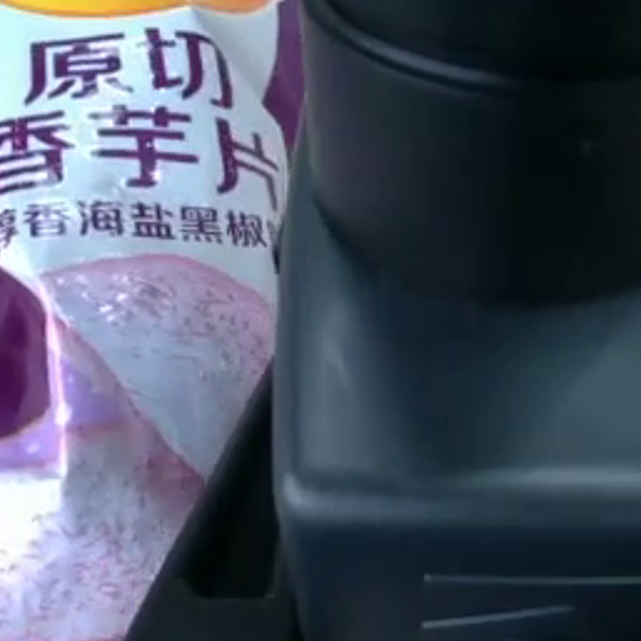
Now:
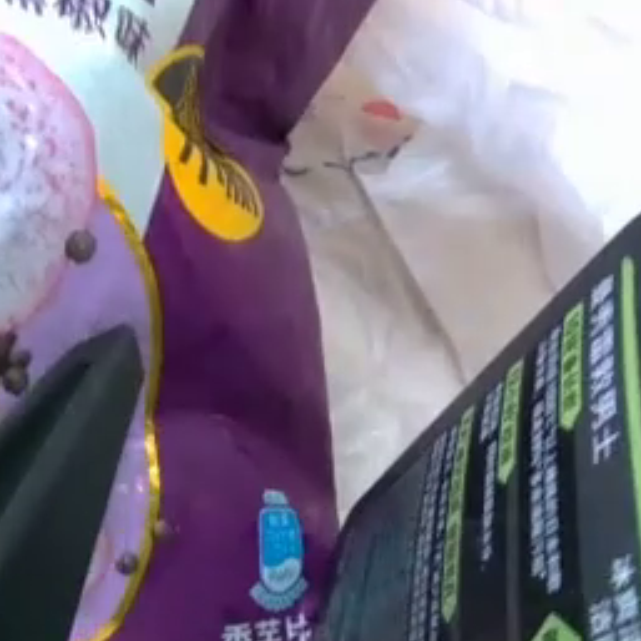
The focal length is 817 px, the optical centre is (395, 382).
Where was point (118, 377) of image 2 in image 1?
hidden
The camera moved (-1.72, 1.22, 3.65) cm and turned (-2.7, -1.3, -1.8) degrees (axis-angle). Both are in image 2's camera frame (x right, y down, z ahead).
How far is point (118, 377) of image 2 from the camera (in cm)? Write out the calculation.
In image 1: hidden, so can't triangulate
Depth ≈ 11.0 cm
